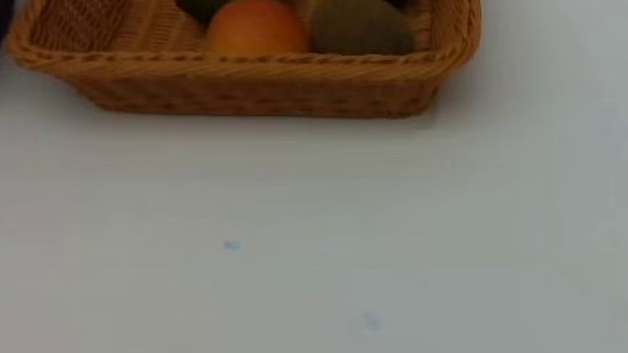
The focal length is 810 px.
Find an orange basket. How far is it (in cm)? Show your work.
Position in the image: (254, 84)
Edge pixels: (25, 7), (481, 13)
Size in the image = sqrt((481 - 25)^2 + (13 - 7)^2) = 456 px
Physical size ≈ 26.7 cm
Depth = focal length * physical size / size in the image = 810 * 26.7 / 456 = 47.4 cm
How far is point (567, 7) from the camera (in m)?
0.585
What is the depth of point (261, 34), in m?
0.474
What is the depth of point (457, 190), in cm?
46.0
